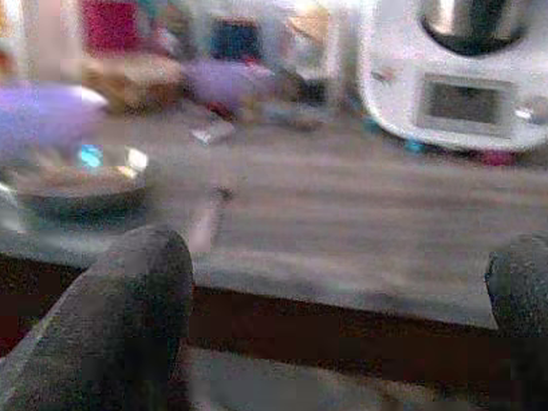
the metal bowl at pixel 69,177 z-depth (inches): 19
spatial distance pixel 385,121 to the metal bowl at pixel 69,177 (inches): 16
far object pixel 421,213 vs pixel 161,106: pixel 161,106
